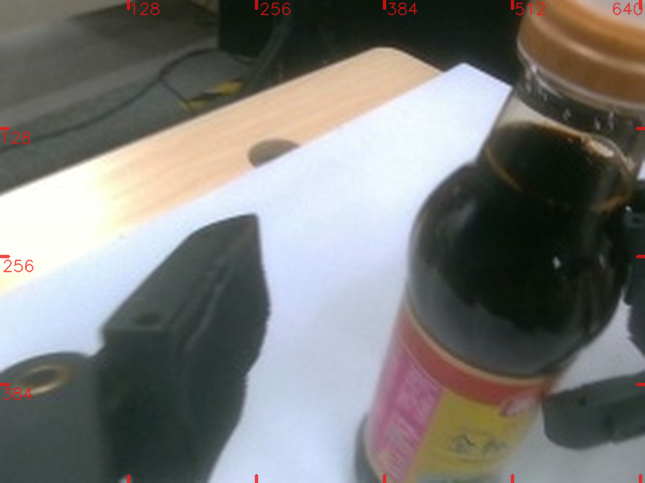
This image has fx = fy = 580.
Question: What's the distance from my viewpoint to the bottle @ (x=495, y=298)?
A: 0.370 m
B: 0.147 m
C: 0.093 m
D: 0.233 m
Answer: B

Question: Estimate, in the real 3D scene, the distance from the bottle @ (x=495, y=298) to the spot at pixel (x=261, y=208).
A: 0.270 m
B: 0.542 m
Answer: A

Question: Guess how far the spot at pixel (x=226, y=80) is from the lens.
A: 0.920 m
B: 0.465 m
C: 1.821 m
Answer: C

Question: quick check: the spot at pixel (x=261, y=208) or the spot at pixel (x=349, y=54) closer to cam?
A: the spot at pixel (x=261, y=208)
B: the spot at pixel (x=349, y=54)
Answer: A

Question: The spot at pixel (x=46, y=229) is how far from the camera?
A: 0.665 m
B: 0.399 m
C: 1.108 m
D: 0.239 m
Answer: B

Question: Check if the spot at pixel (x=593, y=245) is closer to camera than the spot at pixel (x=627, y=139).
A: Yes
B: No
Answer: B

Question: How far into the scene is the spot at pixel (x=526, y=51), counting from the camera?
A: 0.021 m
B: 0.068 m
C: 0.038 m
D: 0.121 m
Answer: D

